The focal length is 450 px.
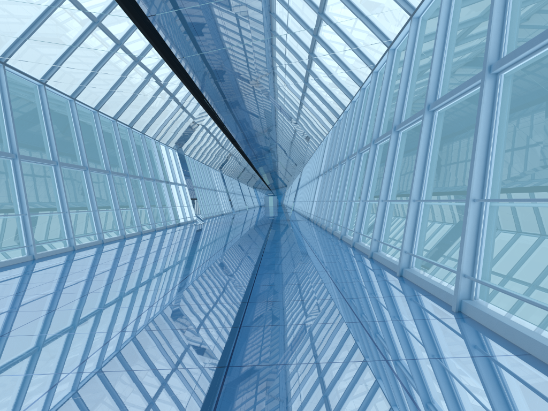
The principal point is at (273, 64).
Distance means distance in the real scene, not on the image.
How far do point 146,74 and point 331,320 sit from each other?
22.5 feet

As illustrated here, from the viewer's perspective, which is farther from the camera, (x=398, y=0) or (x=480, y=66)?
(x=480, y=66)

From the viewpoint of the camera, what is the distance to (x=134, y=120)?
58.2 feet

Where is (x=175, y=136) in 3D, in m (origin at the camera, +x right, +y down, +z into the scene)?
(-4.65, 3.41, 21.36)

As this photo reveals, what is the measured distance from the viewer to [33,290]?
597 cm

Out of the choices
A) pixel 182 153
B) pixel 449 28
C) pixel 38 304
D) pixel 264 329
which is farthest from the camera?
pixel 449 28

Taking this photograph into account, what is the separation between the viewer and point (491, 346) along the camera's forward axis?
307 centimetres

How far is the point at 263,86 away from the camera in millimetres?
11740

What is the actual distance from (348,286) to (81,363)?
3237 mm

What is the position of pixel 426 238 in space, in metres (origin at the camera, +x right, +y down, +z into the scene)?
(7.40, 8.48, 22.01)

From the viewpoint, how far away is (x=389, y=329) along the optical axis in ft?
11.7

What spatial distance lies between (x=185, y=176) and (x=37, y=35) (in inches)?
715

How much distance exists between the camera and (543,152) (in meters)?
33.6

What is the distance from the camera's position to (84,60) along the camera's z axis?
30.6ft

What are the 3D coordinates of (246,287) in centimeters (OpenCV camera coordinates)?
(-33, 274, 556)

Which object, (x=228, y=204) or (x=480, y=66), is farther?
(x=228, y=204)

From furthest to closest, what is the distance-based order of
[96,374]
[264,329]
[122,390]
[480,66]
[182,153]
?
[480,66] → [182,153] → [264,329] → [96,374] → [122,390]

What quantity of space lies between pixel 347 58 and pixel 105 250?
7.67m

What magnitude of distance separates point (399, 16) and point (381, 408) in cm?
750

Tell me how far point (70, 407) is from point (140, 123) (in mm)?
16615

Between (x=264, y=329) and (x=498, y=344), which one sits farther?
(x=264, y=329)

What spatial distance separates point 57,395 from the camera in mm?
2553

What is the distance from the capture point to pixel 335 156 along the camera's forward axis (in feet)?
59.7
